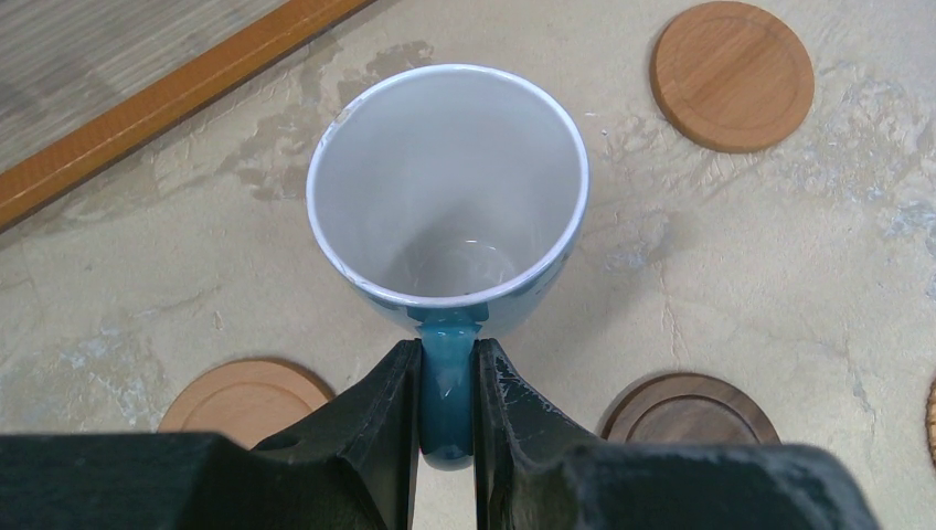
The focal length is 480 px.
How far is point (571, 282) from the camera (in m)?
0.241
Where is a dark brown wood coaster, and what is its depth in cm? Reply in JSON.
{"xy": [687, 409], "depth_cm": 22.6}
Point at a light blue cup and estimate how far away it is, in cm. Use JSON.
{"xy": [446, 187], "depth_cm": 18.3}
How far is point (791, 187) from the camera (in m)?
0.254
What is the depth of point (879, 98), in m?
0.264
